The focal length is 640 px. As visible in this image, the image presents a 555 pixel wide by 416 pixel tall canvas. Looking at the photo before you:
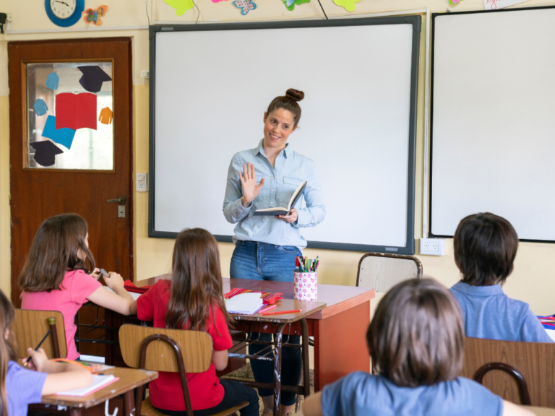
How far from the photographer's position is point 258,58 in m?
4.01

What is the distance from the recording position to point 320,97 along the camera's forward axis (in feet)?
12.8

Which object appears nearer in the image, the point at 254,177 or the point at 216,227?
the point at 254,177

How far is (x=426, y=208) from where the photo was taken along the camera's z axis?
374 cm

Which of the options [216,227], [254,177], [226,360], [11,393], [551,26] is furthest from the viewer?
[216,227]

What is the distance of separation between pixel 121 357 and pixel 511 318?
1.78 metres

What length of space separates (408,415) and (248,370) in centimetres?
294

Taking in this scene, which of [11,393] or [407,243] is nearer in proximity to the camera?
[11,393]

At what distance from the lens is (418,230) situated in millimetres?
3788

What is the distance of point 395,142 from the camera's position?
12.4ft

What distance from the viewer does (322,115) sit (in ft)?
12.8

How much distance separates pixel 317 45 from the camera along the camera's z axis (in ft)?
12.7

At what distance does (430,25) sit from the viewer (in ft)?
12.0

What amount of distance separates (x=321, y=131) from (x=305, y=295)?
1.61m

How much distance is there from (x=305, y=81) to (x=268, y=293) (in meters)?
1.78

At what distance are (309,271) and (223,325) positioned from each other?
506 mm

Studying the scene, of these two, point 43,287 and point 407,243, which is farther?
point 407,243

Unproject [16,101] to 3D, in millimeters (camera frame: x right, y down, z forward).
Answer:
(-1905, -780, 4569)

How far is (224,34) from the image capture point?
407 centimetres

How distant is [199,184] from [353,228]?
105 centimetres

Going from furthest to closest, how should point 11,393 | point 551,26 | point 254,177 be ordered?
point 551,26 > point 254,177 > point 11,393

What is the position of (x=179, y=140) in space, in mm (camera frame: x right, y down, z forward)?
(-647, -446, 4182)

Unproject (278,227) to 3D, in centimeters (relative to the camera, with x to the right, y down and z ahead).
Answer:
(0, 9, 287)
